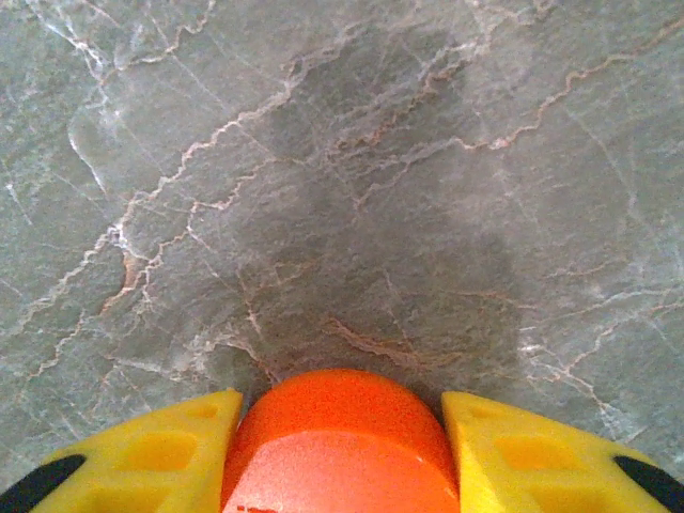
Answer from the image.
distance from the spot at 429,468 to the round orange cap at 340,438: 16 millimetres
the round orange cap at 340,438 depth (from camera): 71 millimetres
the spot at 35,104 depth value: 78 millimetres
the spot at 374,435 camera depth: 72 millimetres
